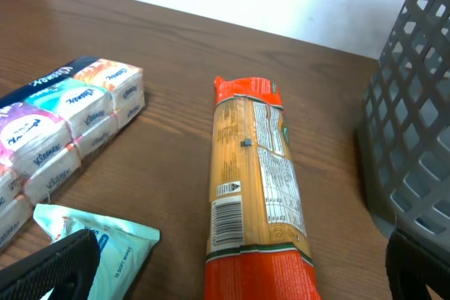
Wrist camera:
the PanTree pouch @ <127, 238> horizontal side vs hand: left
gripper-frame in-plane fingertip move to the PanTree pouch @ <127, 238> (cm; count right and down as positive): [-7, 7]
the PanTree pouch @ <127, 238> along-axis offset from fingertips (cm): 7
